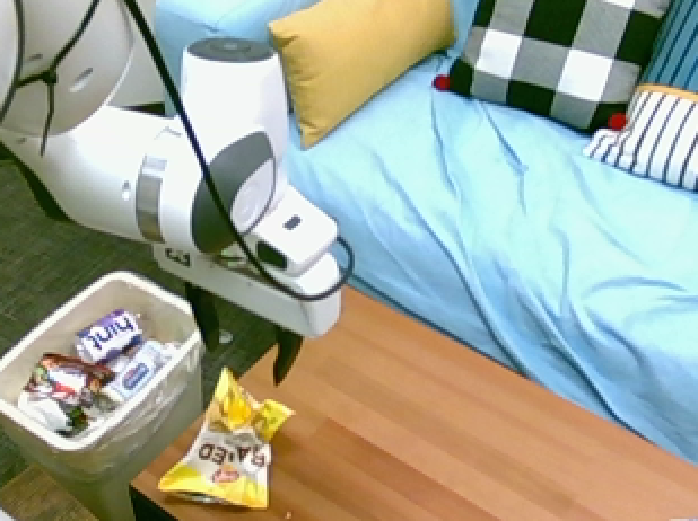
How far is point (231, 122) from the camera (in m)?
0.671
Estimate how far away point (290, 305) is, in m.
0.807
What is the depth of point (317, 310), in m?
0.793
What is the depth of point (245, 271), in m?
0.824
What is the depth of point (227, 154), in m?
0.653
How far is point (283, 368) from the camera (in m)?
0.892
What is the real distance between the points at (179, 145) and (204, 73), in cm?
6.6
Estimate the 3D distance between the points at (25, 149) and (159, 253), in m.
0.284
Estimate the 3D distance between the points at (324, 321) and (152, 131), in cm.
24.3
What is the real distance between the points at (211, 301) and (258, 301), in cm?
8.8
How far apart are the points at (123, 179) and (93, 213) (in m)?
0.041
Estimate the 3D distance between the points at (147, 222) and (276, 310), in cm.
19.5
